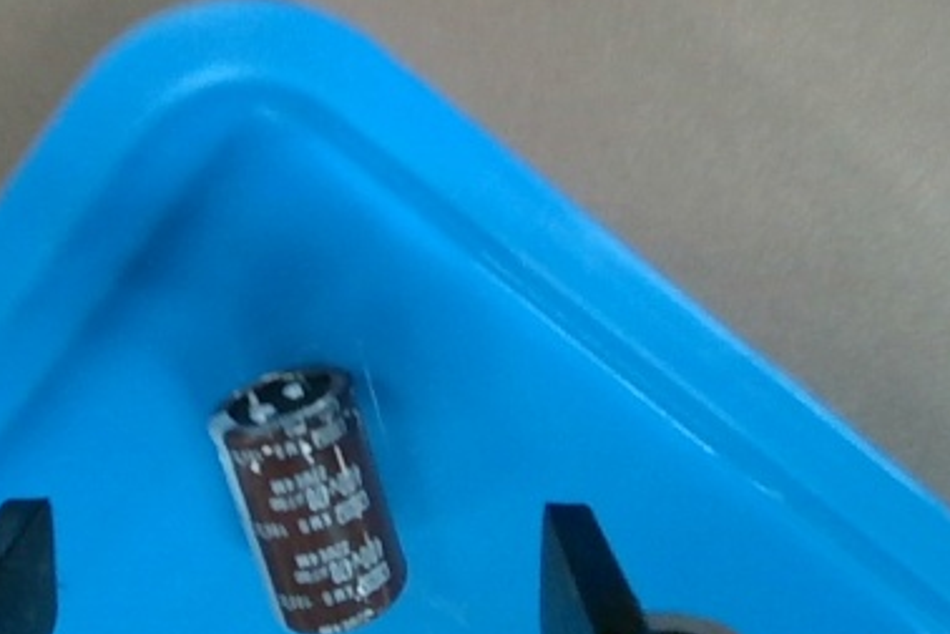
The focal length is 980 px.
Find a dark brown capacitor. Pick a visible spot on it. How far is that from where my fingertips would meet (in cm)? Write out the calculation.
Where the fingertips would meet: at (296, 567), depth ~ 16.4 cm
Dark brown capacitor: at (312, 504), depth ~ 18.8 cm
Ahead = object depth - fingertip depth = 18.8 - 16.4 = 2.4 cm
Right of the fingertips ~ 0.2 cm
Down from the fingertips ~ -0.3 cm
Distance = sqrt(ahead**2 + right**2 + down**2) = sqrt(2.4**2 + 0.2**2 + (-0.3)**2) = 2.4 cm
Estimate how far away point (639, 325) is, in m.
0.178
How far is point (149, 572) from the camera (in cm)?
22.5
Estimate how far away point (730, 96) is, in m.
0.196
